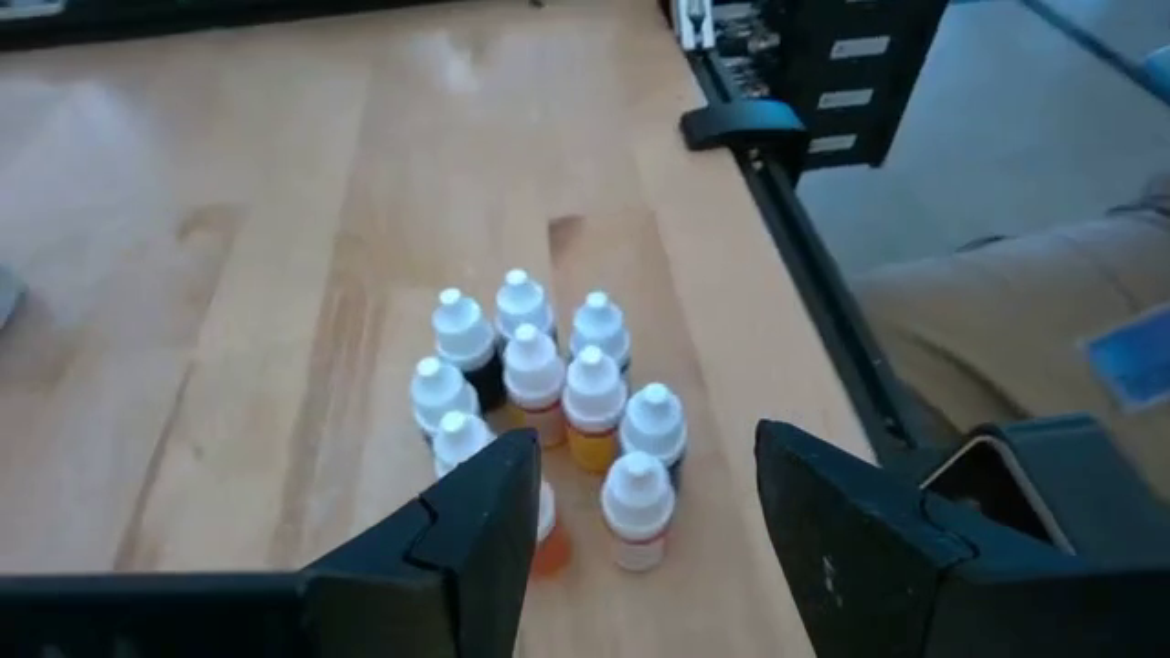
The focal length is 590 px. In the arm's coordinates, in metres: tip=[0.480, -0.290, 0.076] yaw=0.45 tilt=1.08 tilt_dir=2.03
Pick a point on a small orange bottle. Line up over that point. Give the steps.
Small orange bottle: pixel (554, 547)
Where the gripper would land: (635, 528)
Offset right in the image: about -0.020 m
Offset up in the image: about 0.004 m
Image right, in the arm's axes = (cos(yaw), sin(yaw)) = (cos(0.45), sin(0.45)) = (0.900, 0.435)
Image up, in the arm's axes = (-sin(yaw), cos(yaw)) = (-0.435, 0.900)
Move = offset right * image right + offset up * image up = -0.020 * (0.900, 0.435) + 0.004 * (-0.435, 0.900) = (-0.020, -0.005) m
Target = tip + move = (0.480, -0.290) + (-0.020, -0.005) = (0.460, -0.295) m
Distance to move = sqrt((-0.020)^2 + (-0.005)^2) = 0.021 m
Lined up already (within 0.02 m)? 0.021 >= 0.02, so no
